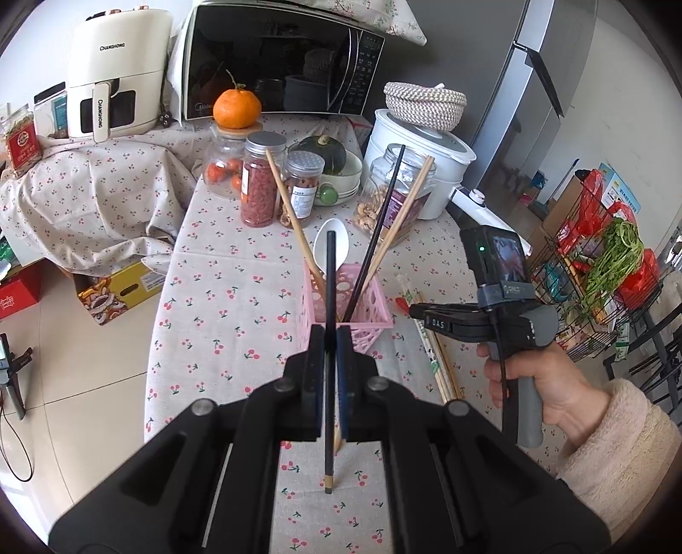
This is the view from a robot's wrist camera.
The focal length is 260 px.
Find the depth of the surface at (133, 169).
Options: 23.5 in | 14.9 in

14.9 in

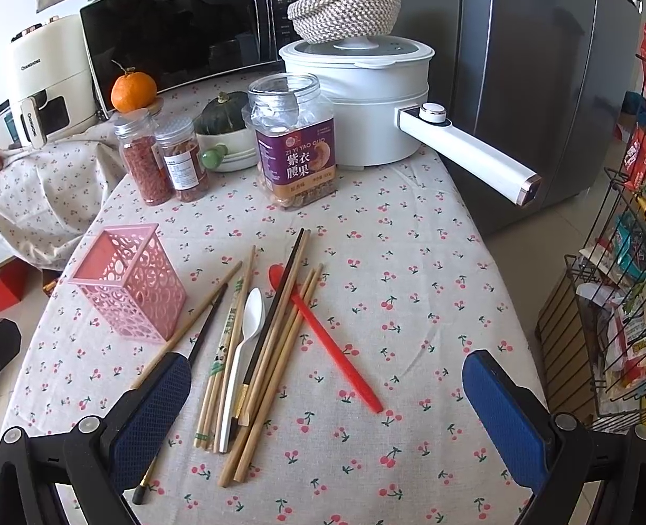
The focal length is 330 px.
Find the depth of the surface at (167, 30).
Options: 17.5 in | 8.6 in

17.5 in

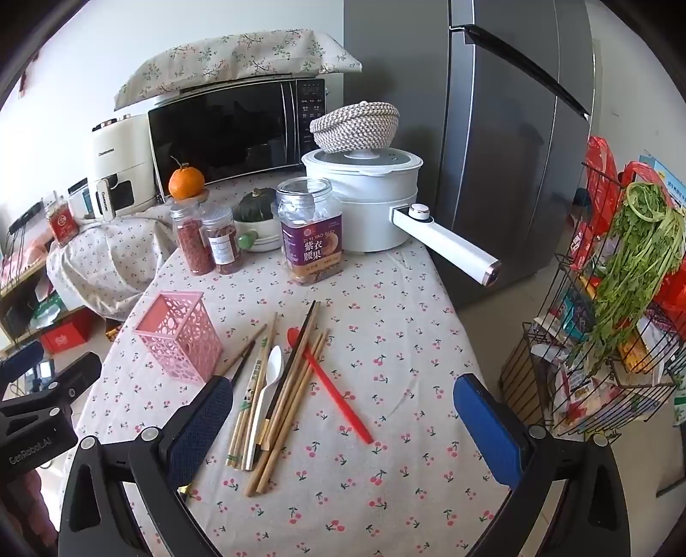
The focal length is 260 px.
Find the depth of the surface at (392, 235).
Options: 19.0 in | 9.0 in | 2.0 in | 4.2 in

19.0 in

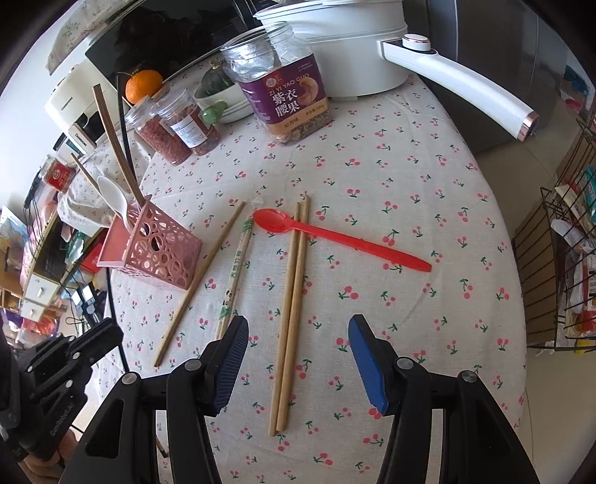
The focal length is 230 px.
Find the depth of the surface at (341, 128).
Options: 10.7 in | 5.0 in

10.7 in

